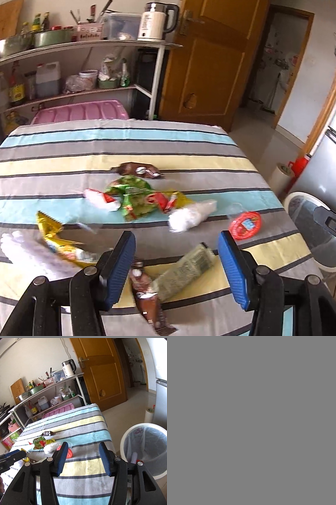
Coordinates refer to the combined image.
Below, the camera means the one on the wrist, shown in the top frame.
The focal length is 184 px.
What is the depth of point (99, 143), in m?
0.34
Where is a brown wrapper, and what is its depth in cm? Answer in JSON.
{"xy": [147, 300], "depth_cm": 14.2}
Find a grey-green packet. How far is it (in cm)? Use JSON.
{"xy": [186, 269], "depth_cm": 17.7}
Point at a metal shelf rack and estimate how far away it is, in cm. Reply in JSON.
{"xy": [158, 72], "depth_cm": 86.1}
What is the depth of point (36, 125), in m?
0.35
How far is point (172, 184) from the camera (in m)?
0.29
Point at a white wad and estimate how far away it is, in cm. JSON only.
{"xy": [190, 217], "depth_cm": 21.9}
